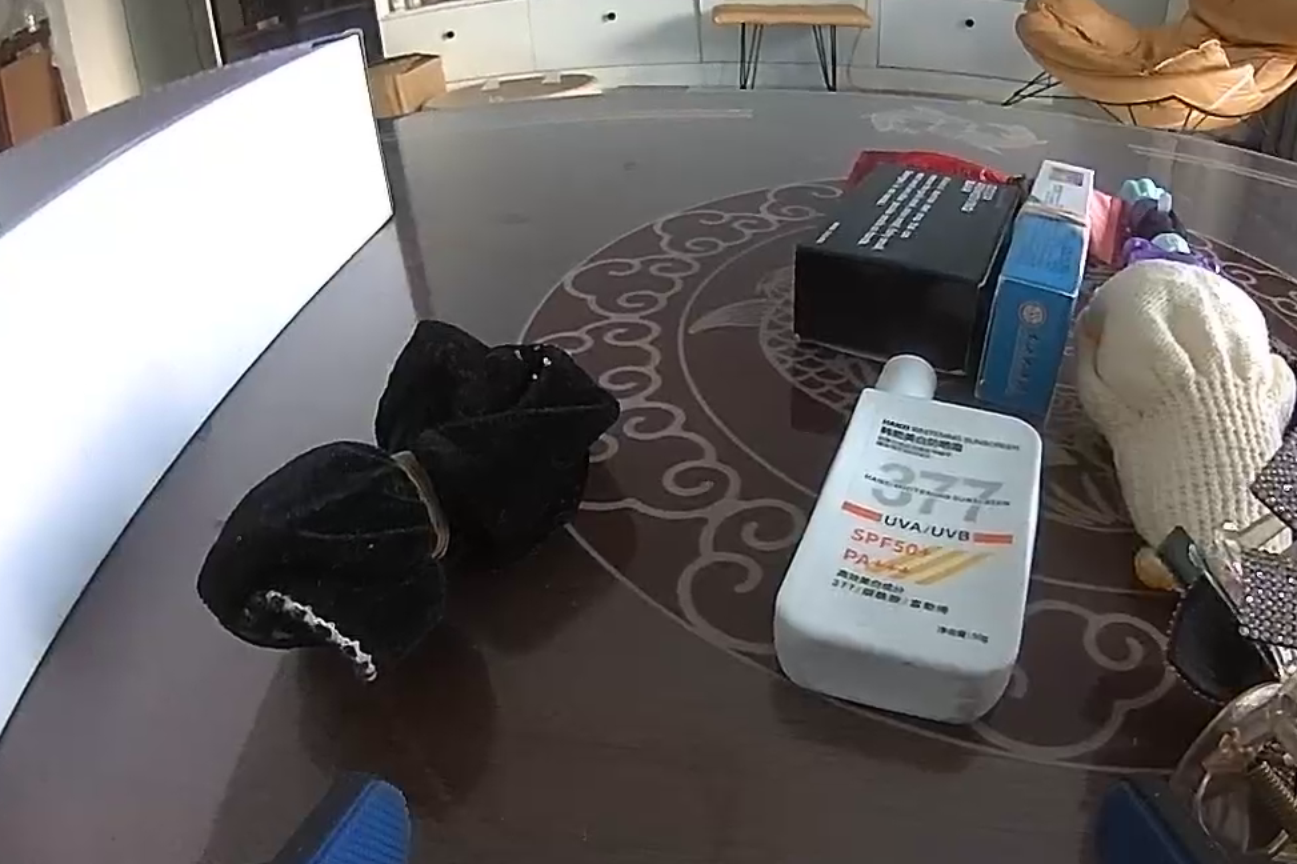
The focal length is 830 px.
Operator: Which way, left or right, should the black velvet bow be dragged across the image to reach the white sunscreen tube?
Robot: right
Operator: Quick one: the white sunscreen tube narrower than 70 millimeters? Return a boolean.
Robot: true
